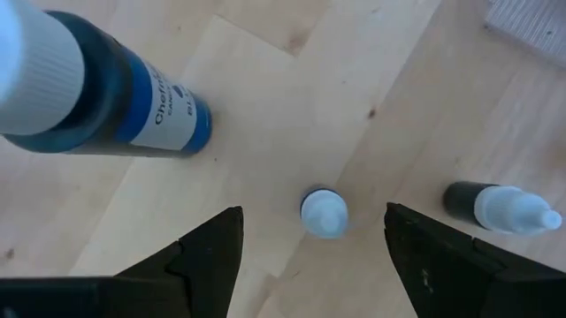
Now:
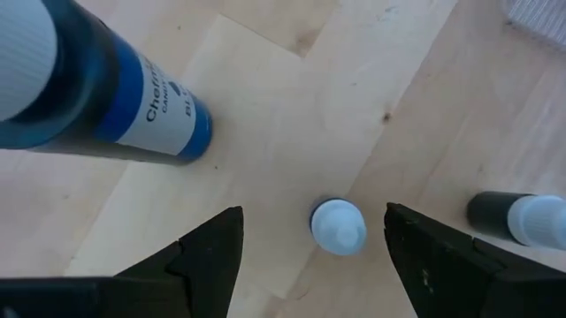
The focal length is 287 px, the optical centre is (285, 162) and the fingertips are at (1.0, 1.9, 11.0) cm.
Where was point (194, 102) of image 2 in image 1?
[194, 101]
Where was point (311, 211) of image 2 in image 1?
[301, 200]
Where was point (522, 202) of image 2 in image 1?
[486, 192]
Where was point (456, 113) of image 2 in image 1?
[436, 110]
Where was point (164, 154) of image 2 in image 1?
[169, 150]
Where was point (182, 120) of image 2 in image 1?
[185, 120]
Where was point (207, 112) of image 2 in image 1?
[206, 109]
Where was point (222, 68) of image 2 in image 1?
[219, 67]
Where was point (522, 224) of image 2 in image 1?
[485, 211]
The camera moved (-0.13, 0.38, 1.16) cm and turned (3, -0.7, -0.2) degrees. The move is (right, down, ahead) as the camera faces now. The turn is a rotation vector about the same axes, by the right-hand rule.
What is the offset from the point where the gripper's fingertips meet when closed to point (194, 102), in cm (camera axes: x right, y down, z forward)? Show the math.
Match in image 1: (194, 101)
Lens distortion: small
Without the rotation = (194, 101) rotated by (-3, 0.7, 0.2) degrees = (199, 116)
Parallax in y = 116 − 102 = 14 px
Pixels from centre = 116 − 162 = -46 px
Depth = (focal length × move down − pixels from centre × move ahead) / parallax = (287 × 0.38 − (-46) × 1.16) / 14 = (109.06 − (-53.36)) / 14 = 162.42 / 14 = 11.6 cm
Right of the camera = (x − centre x) × depth / focal length = (194 − 285) × 11.6 / 287 = -3.7 cm
Down from the camera = (y − centre y) × depth / focal length = (102 − 162) × 11.6 / 287 = -2.4 cm
From the fingertips = (right, down, depth) − fingertips = (-3.7, -2.4, 11.6) − (1.0, 1.9, 11.0) = (-4.7, -4.3, 0.6) cm
If I closed now, would that point be between the fingertips? no
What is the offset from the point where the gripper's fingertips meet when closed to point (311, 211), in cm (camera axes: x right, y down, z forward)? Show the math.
Match in image 1: (301, 200)
Lens distortion: small
Without the rotation = (301, 200) rotated by (-3, 0.7, 0.2) degrees = (305, 216)
Parallax in x = 305 − 311 = -6 px, too small to triangulate
Estimated depth ≈ 12.7 cm
Right of the camera = (x − centre x) × depth / focal length = (311 − 285) × 12.7 / 287 = 1.2 cm
Down from the camera = (y − centre y) × depth / focal length = (211 − 162) × 12.7 / 287 = 2.2 cm
From the fingertips = (right, down, depth) − fingertips = (1.2, 2.2, 12.7) − (1.0, 1.9, 11.0) = (0.2, 0.3, 1.7) cm
If I closed now, would that point be between the fingertips? no
